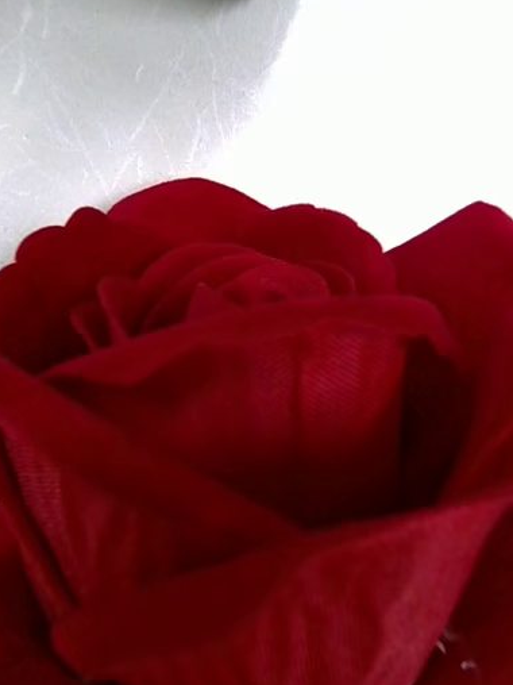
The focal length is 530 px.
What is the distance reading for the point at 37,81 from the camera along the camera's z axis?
0.092 metres

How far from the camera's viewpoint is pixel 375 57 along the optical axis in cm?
10.2

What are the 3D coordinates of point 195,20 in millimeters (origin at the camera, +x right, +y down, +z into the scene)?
(-11, -59, 96)

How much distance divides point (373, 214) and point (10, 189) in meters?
0.068

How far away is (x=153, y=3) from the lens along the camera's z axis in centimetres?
9.5

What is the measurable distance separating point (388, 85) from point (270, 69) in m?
0.023

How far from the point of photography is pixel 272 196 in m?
0.100

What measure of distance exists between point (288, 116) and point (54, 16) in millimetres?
46

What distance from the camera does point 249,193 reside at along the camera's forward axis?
0.326ft

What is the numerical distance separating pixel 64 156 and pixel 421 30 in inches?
2.85

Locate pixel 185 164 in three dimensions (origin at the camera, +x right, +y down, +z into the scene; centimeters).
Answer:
(-1.3, -3.3, 9.7)

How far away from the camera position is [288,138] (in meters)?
0.100

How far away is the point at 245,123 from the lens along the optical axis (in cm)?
9.9

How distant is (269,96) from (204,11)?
0.019 meters

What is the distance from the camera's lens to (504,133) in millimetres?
106

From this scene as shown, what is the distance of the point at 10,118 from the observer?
0.302ft

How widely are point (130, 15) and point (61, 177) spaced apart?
0.032 meters

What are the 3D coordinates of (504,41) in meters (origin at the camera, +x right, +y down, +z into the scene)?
(0.049, -0.059, 0.105)
